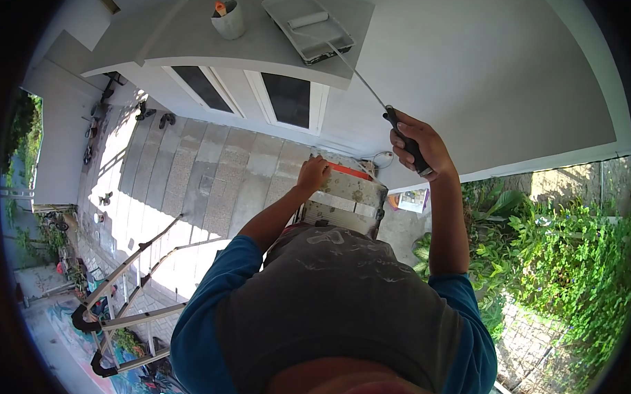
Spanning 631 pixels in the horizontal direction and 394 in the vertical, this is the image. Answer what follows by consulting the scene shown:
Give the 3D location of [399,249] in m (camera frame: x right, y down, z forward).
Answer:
(1.104, 0.704, 2.598)

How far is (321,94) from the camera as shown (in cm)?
137.3

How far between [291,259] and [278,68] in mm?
522

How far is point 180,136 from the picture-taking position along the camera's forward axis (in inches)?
101.54

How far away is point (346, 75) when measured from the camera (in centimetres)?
51.4

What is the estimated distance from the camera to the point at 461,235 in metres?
0.346

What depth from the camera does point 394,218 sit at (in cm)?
264.1

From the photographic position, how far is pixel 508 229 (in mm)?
1598

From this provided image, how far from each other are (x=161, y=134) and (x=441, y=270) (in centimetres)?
358.4

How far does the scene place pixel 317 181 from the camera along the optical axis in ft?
2.162

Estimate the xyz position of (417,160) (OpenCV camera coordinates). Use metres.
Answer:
(0.174, -0.063, 0.330)

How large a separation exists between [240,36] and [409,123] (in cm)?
56.0

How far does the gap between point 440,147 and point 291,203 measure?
42.7 centimetres

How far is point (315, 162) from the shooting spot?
2.228 ft

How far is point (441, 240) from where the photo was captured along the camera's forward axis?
0.376m

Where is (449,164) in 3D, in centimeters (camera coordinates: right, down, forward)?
(23.1, -5.7, 31.2)
